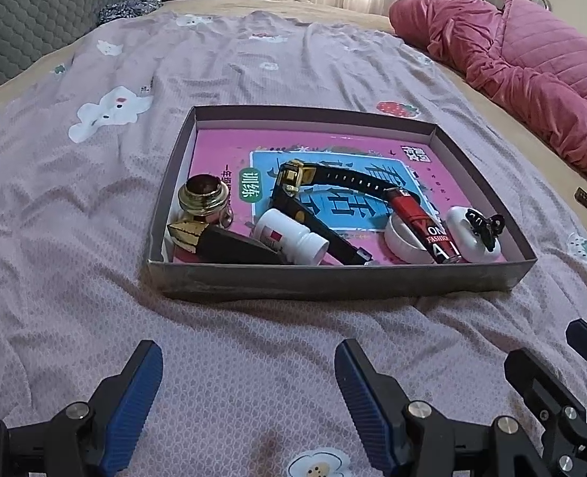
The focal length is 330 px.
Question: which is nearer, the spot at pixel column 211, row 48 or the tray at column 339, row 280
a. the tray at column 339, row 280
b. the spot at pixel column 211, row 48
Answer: a

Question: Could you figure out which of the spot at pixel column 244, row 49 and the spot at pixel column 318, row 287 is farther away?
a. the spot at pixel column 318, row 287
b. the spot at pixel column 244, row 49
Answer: b

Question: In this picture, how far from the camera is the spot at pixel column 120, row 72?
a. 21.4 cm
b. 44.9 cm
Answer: b

